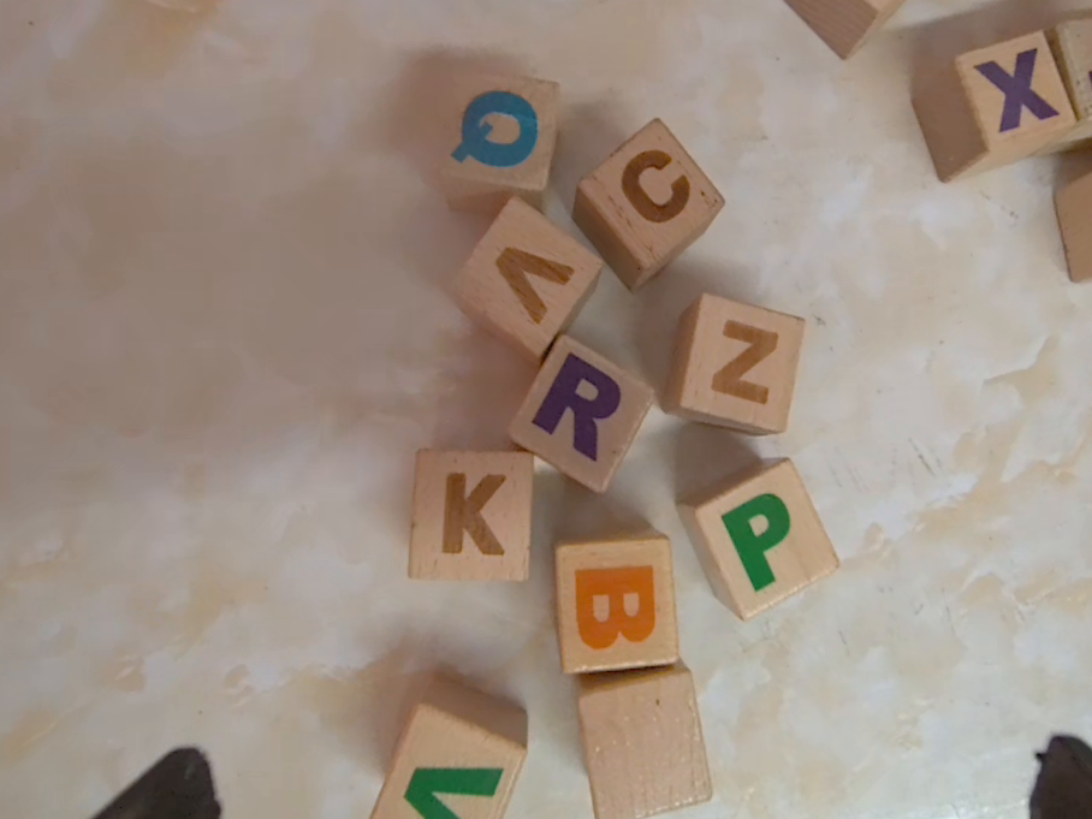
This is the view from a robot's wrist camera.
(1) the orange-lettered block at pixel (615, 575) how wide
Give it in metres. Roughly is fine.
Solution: 0.03 metres
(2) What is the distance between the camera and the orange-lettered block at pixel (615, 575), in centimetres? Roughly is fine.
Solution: 20 centimetres
